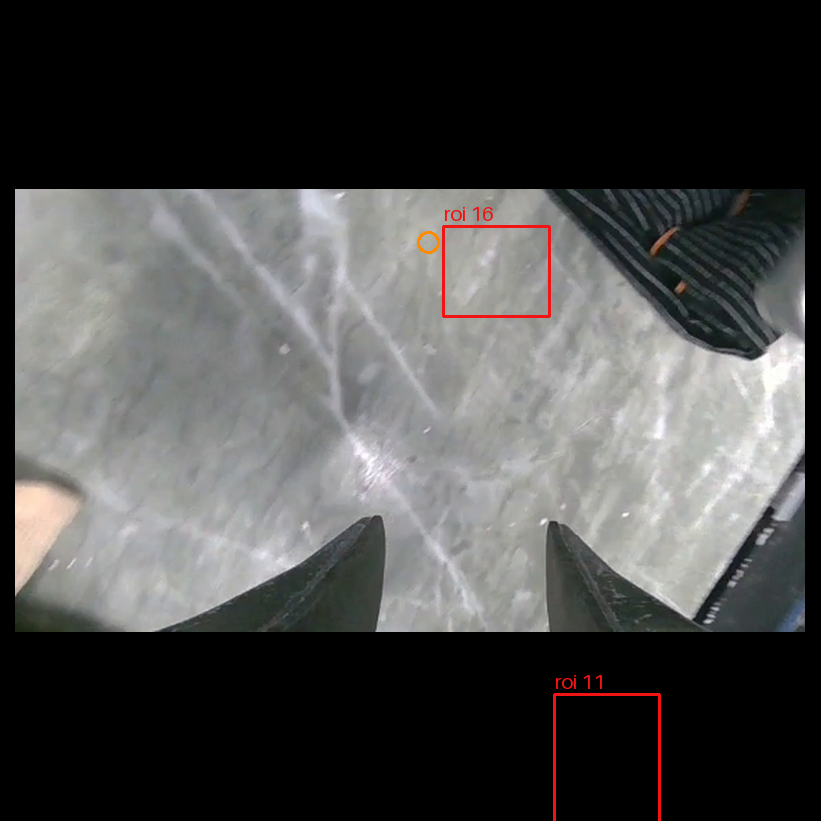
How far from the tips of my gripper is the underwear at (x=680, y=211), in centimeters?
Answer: 15.8 centimetres
